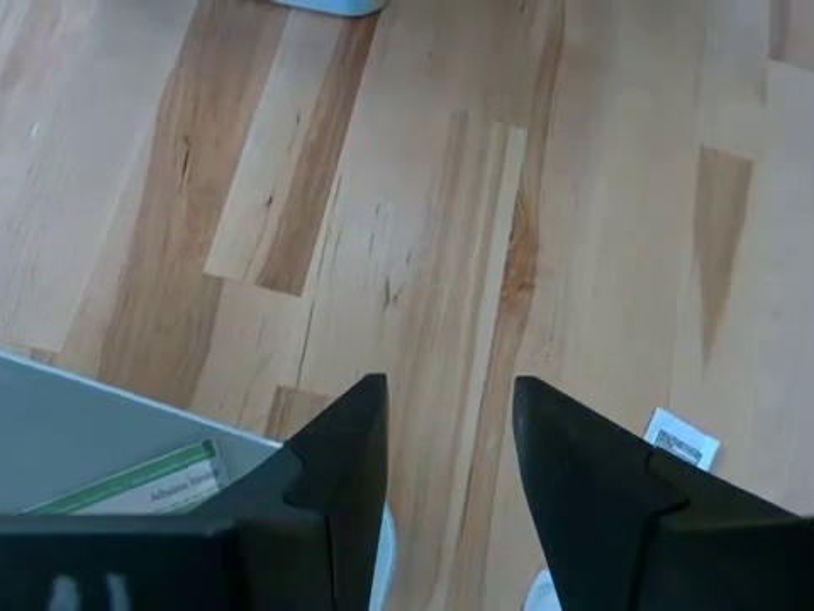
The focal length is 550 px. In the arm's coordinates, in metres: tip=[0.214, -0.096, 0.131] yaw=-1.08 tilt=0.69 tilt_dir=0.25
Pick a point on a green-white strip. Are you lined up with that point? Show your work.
Green-white strip: at (139, 479)
Where the gripper would land if it went straight down: (376, 450)
Error right in the image ≈ -0.092 m
Error up in the image ≈ -0.012 m
Image right, in the arm's axes = (cos(yaw), sin(yaw)) = (cos(-1.08), sin(-1.08)) = (0.471, -0.882)
Image up, in the arm's axes = (-sin(yaw), cos(yaw)) = (0.882, 0.471)
Move = error right × image right + error up × image up = -0.092 × (0.471, -0.882) + (-0.012) × (0.882, 0.471) = (-0.054, 0.075) m
New position = tip + move = (0.214, -0.096) + (-0.054, 0.075) = (0.160, -0.021) m
Distance to move = √((-0.054)² + 0.075²) = 0.092 m
Lined up (within 0.02 m)? 0.092 ≥ 0.02, so no
